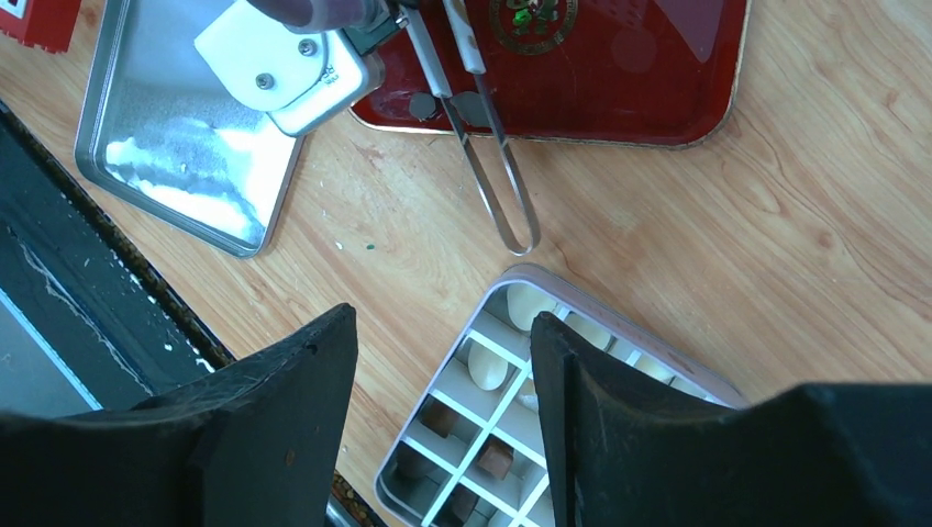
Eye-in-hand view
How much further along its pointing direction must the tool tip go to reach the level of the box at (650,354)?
That'd be 4.5 cm.
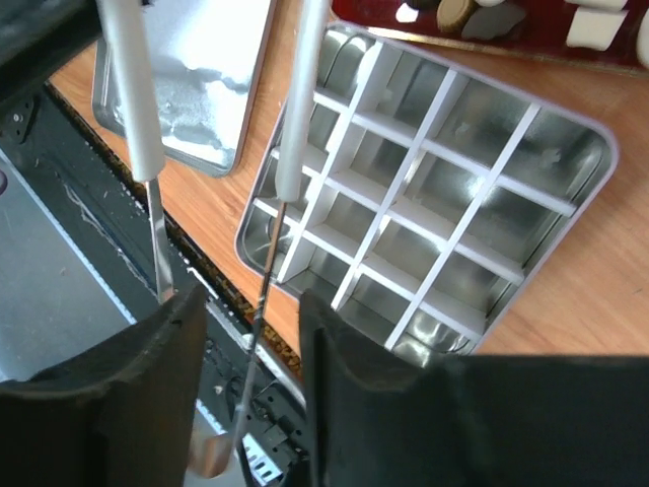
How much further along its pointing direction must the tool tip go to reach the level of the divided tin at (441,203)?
That'd be 13.1 cm.
